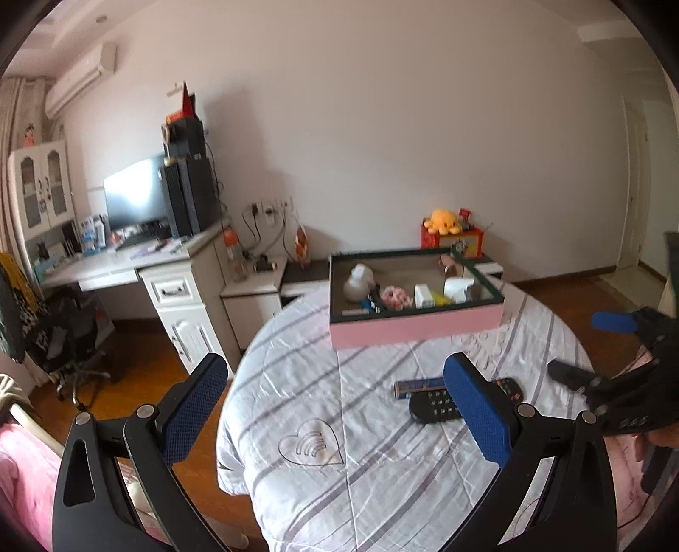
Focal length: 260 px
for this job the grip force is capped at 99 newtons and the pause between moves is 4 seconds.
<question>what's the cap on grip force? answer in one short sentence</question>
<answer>the grip force is capped at 99 newtons.</answer>
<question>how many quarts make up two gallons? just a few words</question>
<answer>eight quarts</answer>
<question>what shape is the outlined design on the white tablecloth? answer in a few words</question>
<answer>a heart shape</answer>
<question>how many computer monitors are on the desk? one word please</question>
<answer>one</answer>
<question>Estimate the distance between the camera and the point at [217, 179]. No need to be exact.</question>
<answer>approximately 1.29 m</answer>
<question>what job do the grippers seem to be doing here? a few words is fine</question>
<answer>handling items on a table</answer>
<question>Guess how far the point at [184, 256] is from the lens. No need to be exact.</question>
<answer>approximately 0.91 m</answer>
